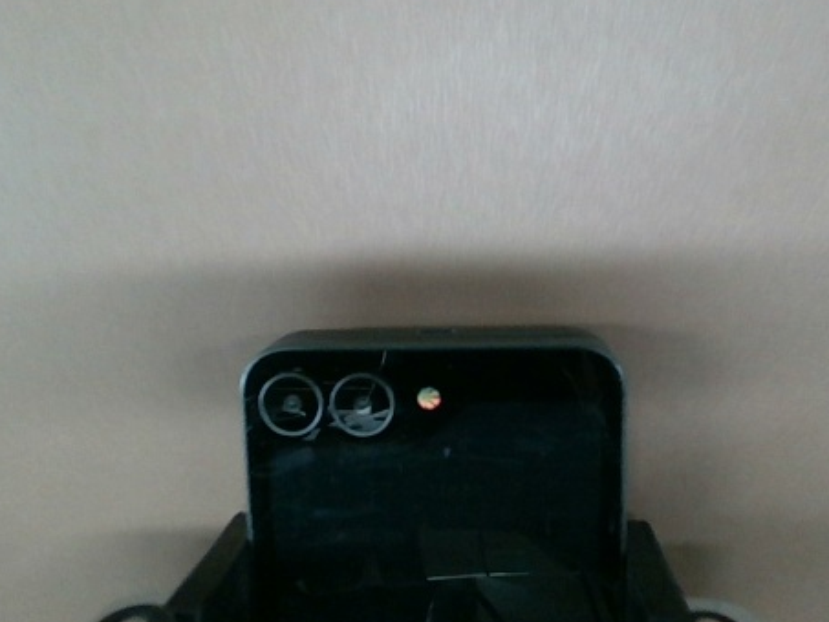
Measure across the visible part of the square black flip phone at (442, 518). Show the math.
Physical size: about 7.1 cm
Opposite edges: (251, 518), (623, 518)
Size in the image = 623 - 251 = 372 px
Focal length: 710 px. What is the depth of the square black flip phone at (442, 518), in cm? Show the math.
Depth = focal length * physical size / size in the image = 710 * 7.1 / 372 = 13.6 cm
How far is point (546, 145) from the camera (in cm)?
14.6
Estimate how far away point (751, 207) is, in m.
0.15
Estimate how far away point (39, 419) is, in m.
0.15
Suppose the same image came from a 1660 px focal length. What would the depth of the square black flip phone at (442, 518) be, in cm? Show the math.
Depth = focal length * physical size / size in the image = 1660 * 7.1 / 372 = 31.7 cm
